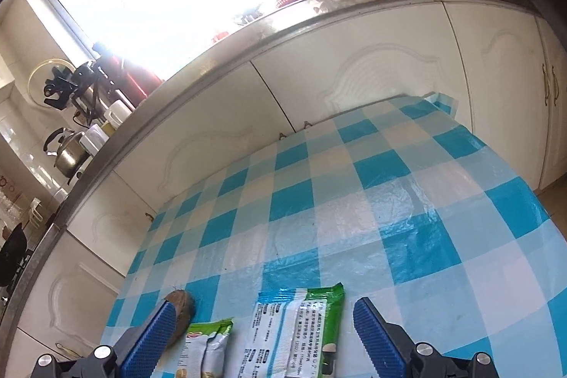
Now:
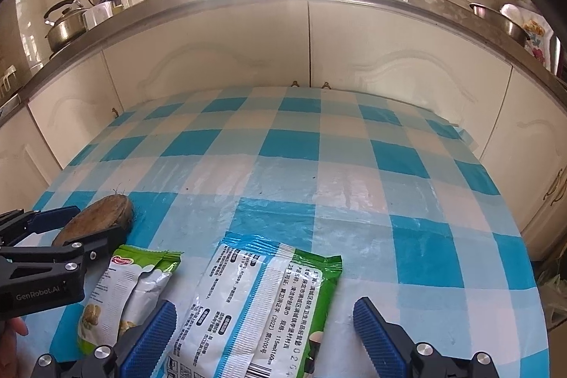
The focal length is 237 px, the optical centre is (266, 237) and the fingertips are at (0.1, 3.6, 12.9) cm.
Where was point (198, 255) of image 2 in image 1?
[245, 315]
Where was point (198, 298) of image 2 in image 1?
[248, 344]
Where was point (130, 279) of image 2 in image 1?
[201, 345]
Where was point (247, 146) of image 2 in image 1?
[259, 216]
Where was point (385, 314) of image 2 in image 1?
[386, 316]
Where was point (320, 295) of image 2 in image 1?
[326, 317]
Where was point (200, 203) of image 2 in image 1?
[237, 277]
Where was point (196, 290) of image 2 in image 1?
[246, 339]
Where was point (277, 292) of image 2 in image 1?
[295, 325]
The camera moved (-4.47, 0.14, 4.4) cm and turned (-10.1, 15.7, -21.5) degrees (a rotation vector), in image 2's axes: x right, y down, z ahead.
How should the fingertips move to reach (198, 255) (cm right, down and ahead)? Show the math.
Match in image 1: (245, 315)
Lens distortion: small
With the camera's turn undone = (245, 315) rotated by (10.1, -15.7, 21.5) degrees = (158, 250)
Disparity in x = 158 - 198 = -40 px
Pixels from centre = 158 - 266 = -108 px
Depth = (focal length * move right - pixels from centre * move ahead) / disparity = (237 * (-4.47) - (-108) * 4.4) / (-40) = (-1059.39 - (-475.2)) / (-40) = -584.19 / (-40) = 14.6 cm
Right of the camera = (x - centre x) * depth / focal length = (198 - 266) * 14.6 / 237 = -4.2 cm
Down from the camera = (y - centre y) * depth / focal length = (255 - 237) * 14.6 / 237 = 1.1 cm
From the fingertips = (right, down, depth) - fingertips = (-4.2, 1.1, 14.6) - (0.1, 3.6, 12.9) = (-4.3, -2.5, 1.7) cm
Between the fingers? no
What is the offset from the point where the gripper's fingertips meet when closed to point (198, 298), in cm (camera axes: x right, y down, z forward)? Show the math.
Match in image 1: (248, 344)
Lens distortion: small
With the camera's turn undone = (248, 344) rotated by (10.1, -15.7, 21.5) degrees = (152, 278)
Disparity in x = 152 - 198 = -46 px
Pixels from centre = 152 - 266 = -114 px
Depth = (focal length * move right - pixels from centre * move ahead) / disparity = (237 * (-4.47) - (-114) * 4.4) / (-46) = (-1059.39 - (-501.6)) / (-46) = -557.79 / (-46) = 12.1 cm
Right of the camera ~ -3.7 cm
Down from the camera ~ 3.3 cm
From the fingertips = (right, down, depth) - fingertips = (-3.7, 3.3, 12.1) - (0.1, 3.6, 12.9) = (-3.8, -0.3, -0.8) cm
Between the fingers? maybe
